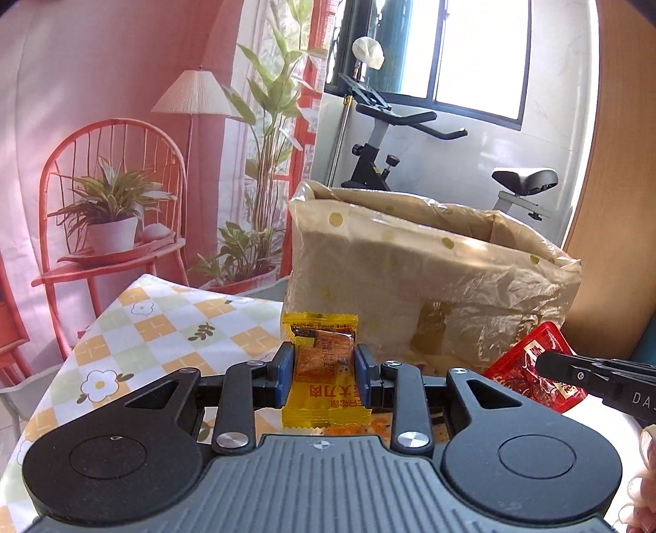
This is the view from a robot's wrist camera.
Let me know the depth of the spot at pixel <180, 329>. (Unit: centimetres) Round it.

Roughly 42 centimetres.

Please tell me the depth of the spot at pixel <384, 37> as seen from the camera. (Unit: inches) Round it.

Roughly 53 inches.

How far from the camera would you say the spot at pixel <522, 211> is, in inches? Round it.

Roughly 37 inches.

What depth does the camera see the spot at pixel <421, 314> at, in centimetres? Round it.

Roughly 25 centimetres.

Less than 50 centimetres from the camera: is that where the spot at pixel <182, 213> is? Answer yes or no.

No.

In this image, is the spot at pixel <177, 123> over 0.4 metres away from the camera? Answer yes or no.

Yes.

